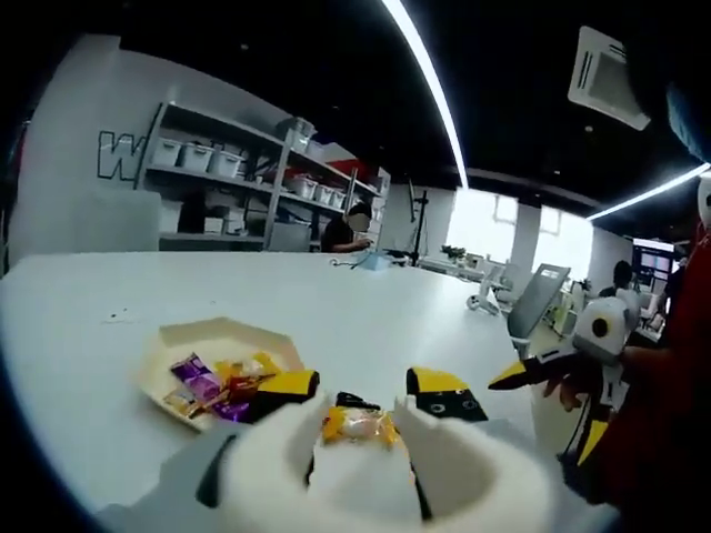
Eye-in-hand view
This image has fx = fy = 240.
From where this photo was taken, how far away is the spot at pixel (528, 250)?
around 4.33m
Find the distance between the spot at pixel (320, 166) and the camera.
around 2.93m
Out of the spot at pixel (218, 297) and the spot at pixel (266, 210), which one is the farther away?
the spot at pixel (266, 210)
